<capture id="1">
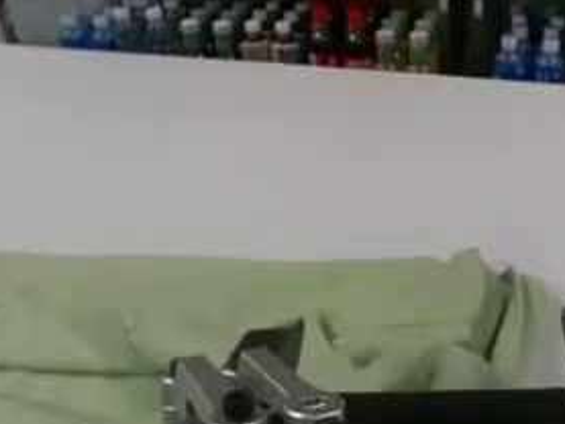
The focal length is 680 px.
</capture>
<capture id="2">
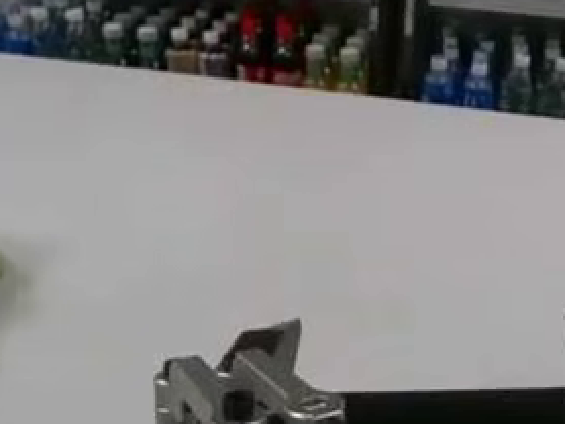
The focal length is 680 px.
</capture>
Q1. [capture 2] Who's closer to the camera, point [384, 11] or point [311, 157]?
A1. point [311, 157]

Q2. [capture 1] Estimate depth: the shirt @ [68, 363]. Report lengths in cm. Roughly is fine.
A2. 38 cm

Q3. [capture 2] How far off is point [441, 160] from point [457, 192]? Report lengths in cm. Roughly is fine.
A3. 5 cm

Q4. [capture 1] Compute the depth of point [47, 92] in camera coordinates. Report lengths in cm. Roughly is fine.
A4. 68 cm

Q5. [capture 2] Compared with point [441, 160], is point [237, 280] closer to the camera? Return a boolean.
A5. true

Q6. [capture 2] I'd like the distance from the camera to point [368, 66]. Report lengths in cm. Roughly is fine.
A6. 139 cm

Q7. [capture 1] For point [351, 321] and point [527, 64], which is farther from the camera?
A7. point [527, 64]

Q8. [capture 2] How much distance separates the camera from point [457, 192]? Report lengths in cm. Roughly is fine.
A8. 49 cm

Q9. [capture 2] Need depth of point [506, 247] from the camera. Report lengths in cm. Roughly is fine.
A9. 43 cm

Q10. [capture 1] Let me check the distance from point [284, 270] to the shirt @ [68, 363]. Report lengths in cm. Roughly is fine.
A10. 12 cm

